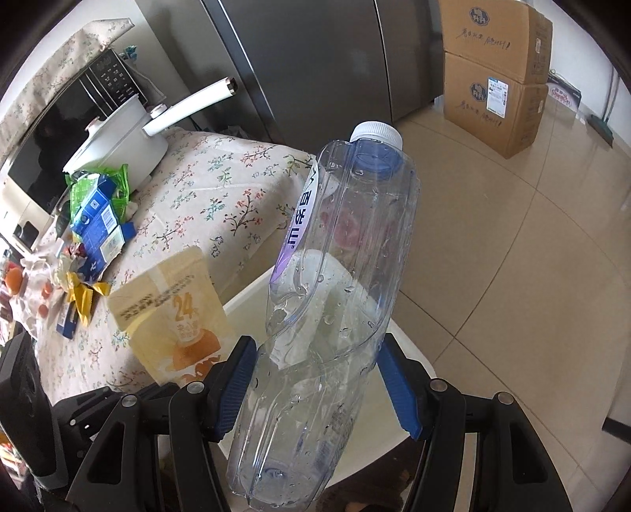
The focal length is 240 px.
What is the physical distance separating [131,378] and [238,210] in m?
0.252

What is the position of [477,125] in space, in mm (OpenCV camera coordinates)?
(573, -541, 600)

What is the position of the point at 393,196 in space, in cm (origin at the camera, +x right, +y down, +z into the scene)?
(3.4, -3.6, 10.0)

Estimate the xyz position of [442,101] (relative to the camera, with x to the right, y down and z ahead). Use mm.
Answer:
(548, -772, 749)

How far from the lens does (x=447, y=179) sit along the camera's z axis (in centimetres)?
58.8

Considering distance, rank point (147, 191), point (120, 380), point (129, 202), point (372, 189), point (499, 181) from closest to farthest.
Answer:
point (372, 189) < point (120, 380) < point (129, 202) < point (147, 191) < point (499, 181)

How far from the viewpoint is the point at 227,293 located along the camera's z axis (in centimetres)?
29.6

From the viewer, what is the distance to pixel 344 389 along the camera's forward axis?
0.091 m

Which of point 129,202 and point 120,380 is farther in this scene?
point 129,202

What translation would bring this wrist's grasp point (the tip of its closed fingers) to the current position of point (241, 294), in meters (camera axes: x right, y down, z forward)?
(-0.088, -0.017, 0.140)

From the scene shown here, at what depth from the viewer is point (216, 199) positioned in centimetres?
28.2

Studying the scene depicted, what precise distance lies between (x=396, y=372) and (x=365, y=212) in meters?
0.065

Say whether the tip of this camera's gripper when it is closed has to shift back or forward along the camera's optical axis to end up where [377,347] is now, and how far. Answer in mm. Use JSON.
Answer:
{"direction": "back", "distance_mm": 31}

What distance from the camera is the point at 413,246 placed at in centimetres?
53.0

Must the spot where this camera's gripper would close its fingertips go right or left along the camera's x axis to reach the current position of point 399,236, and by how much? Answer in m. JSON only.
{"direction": "right", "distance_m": 0.034}

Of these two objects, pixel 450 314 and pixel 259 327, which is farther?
pixel 450 314

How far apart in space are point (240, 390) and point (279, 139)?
0.558 meters

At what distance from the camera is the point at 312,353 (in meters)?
0.091

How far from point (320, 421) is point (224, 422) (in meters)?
0.041

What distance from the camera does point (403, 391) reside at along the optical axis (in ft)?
0.242

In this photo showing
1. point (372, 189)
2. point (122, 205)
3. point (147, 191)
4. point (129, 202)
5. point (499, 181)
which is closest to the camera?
point (372, 189)

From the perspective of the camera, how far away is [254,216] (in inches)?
10.62

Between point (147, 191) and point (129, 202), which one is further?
point (147, 191)

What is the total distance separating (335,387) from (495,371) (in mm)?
480

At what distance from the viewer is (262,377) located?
9.8 centimetres

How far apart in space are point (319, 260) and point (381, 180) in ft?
0.151

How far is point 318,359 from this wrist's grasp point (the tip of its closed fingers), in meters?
0.038
